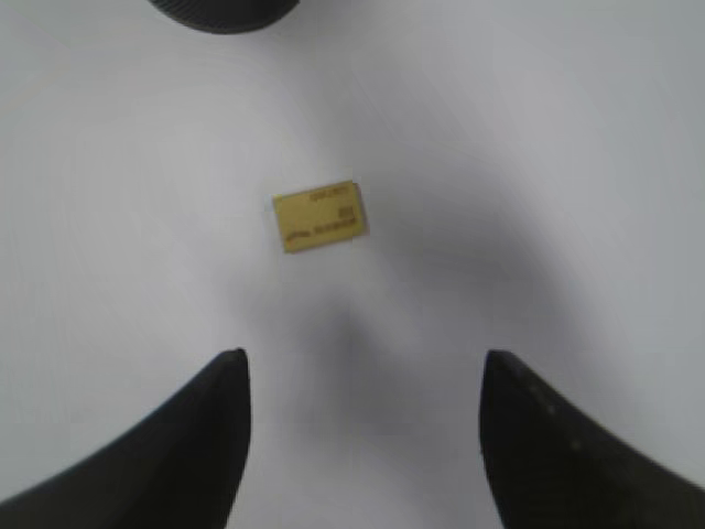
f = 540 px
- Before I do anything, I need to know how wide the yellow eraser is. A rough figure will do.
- approximately 2 cm
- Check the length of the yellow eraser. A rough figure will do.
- approximately 3 cm
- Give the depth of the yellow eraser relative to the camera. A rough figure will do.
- approximately 21 cm
